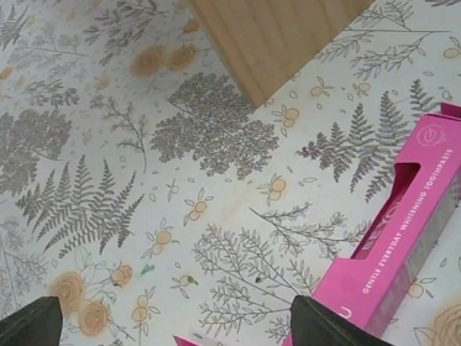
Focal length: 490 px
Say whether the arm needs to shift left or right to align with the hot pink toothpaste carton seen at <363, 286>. right
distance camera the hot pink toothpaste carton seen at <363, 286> roughly 24.6 centimeters
